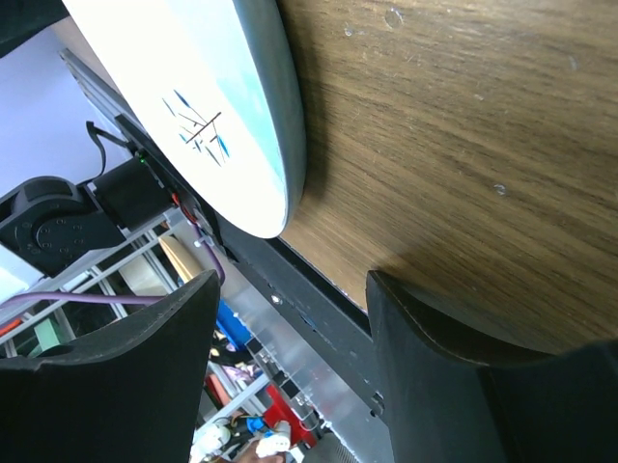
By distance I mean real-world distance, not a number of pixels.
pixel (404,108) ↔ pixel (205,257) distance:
56 centimetres
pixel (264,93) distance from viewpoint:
10 centimetres
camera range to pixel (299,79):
11 centimetres
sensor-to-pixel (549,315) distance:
9 centimetres
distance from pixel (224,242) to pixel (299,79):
28 centimetres
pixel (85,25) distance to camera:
22 centimetres
